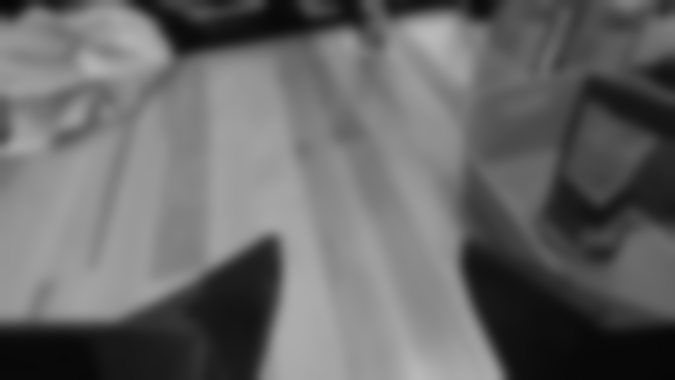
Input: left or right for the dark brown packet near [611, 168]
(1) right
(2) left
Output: 1
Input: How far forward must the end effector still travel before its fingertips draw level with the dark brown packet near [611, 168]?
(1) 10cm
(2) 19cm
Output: 1
